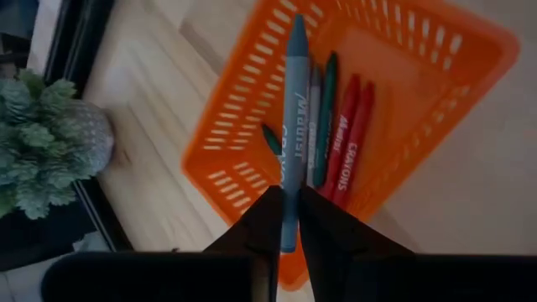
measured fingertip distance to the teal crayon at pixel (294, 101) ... 4.0 cm.
